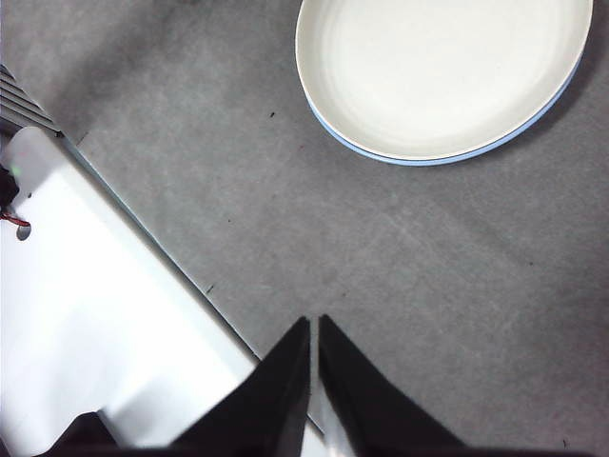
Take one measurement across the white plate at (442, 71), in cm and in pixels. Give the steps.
Physical size ≈ 18.1 cm
Edges: (302, 83), (568, 83)
Size in pixels = 568 - 302 = 266 px
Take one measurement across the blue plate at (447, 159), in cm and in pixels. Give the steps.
Physical size ≈ 18.2 cm
Edges: (301, 83), (568, 83)
Size in pixels = 568 - 301 = 267 px
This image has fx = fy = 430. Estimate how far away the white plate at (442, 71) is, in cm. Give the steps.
Depth = focal length * physical size / size in pixels = 430 * 18.1 / 266 = 29.3 cm
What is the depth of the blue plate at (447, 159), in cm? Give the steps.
Depth = focal length * physical size / size in pixels = 430 * 18.2 / 267 = 29.3 cm
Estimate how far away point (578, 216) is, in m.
0.277
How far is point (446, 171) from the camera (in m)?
0.312
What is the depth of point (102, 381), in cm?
36.5
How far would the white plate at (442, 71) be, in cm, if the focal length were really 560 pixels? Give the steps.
Depth = focal length * physical size / size in pixels = 560 * 18.1 / 266 = 38.1 cm
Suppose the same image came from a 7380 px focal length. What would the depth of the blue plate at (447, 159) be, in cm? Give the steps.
Depth = focal length * physical size / size in pixels = 7380 * 18.2 / 267 = 503.1 cm
